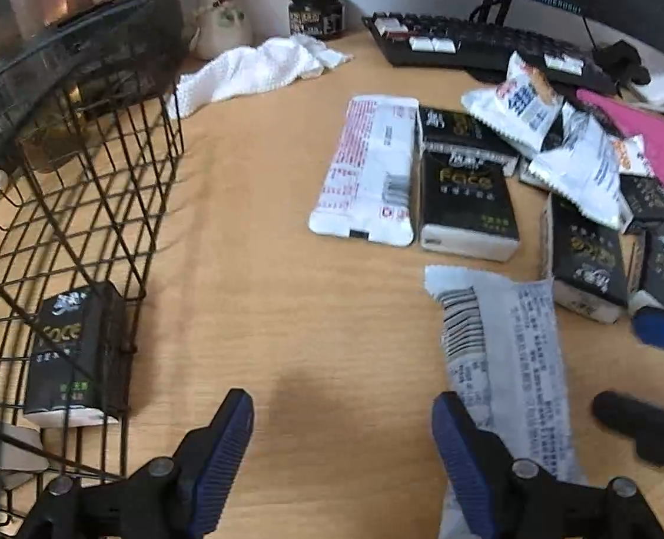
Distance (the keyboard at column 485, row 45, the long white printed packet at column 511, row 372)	35.1 centimeters
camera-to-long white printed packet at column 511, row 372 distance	11.6 centimeters
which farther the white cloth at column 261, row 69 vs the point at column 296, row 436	the white cloth at column 261, row 69
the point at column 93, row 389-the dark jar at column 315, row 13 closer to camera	the point at column 93, row 389
